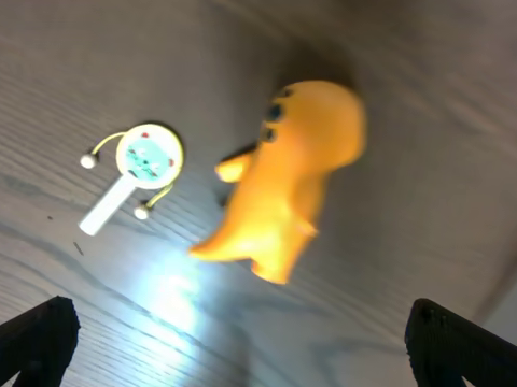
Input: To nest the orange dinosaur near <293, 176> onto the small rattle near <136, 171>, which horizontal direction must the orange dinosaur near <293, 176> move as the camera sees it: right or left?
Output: Left
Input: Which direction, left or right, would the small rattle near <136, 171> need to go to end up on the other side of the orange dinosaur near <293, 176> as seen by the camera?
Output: Right
